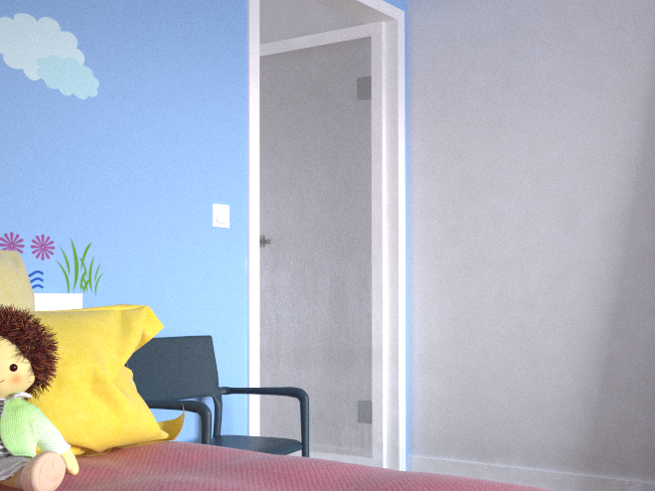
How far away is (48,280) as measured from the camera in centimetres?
258

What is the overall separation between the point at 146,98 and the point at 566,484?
2215 millimetres

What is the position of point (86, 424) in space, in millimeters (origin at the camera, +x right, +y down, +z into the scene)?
(-475, 356, 1764)

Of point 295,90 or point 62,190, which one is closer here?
point 62,190

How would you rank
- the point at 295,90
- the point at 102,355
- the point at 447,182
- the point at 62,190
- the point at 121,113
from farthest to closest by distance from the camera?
1. the point at 295,90
2. the point at 447,182
3. the point at 121,113
4. the point at 62,190
5. the point at 102,355

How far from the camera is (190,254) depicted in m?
3.02

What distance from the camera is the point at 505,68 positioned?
12.5ft

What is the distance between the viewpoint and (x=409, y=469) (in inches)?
157

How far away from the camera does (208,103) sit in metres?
3.12

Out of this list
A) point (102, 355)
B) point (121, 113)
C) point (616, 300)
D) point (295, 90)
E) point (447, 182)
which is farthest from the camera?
point (295, 90)

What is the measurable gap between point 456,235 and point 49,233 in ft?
6.25

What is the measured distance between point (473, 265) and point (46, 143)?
195 cm

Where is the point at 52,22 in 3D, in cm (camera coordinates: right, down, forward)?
(-79, -64, 264)

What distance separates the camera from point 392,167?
13.3 feet

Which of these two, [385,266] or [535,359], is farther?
[385,266]

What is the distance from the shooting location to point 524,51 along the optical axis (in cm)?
376

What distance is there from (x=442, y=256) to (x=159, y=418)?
63.0 inches

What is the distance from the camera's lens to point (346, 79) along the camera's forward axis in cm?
420

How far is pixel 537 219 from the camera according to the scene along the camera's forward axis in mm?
3676

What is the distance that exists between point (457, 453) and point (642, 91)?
1722mm

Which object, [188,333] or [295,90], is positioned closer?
[188,333]

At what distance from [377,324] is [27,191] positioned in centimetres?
188

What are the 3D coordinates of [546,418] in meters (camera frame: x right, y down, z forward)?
(0.91, 0.72, 3.60)
